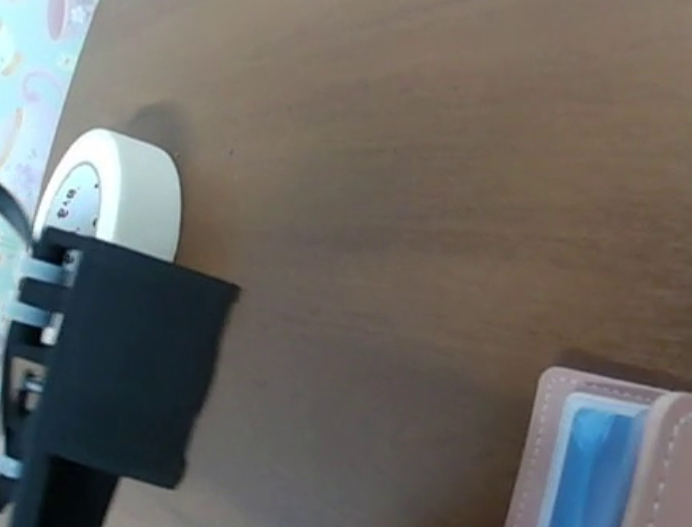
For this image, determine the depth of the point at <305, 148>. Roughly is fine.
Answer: I'd estimate 26 cm.
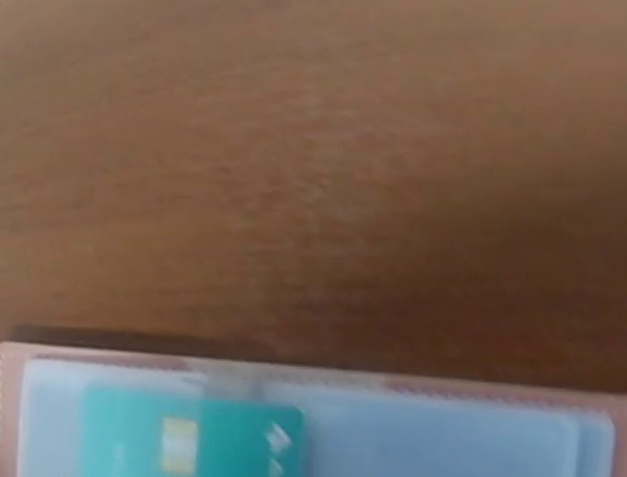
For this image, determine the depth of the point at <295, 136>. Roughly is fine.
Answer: I'd estimate 14 cm.
